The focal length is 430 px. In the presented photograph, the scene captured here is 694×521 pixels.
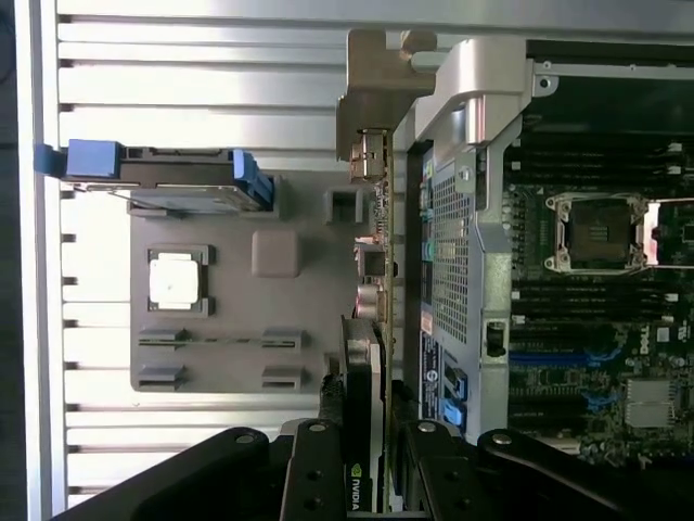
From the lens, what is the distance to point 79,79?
15.44 inches

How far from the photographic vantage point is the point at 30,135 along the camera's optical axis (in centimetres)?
38.8

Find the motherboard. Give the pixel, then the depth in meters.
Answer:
(586, 315), 0.395 meters

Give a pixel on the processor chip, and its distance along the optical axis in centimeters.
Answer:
[176,282], 37.7 centimeters

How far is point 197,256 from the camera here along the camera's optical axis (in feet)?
1.25

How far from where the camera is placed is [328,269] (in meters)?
0.40

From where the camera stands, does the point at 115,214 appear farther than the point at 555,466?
Yes

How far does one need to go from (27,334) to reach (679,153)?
61.9 cm

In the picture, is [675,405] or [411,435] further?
[675,405]

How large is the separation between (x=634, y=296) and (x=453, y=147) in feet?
0.76

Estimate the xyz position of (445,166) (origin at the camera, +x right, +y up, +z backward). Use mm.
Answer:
(74, 74, -320)

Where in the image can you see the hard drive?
(164, 174)

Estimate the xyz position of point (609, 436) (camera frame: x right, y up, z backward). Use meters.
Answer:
(0.252, -0.163, -0.402)

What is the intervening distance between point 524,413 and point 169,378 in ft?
1.07

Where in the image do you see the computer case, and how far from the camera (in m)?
[455, 217], 0.292 m

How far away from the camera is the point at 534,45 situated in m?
0.23

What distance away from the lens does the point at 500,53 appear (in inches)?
9.22

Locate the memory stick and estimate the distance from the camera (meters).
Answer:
[218,339], 0.393 meters

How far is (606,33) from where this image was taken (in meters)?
0.40

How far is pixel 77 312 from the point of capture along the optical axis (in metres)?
0.40

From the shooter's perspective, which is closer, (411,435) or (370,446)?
(411,435)

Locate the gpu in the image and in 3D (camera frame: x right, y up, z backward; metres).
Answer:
[363, 369], at (0.006, -0.033, -0.134)

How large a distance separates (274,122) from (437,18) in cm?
18.2
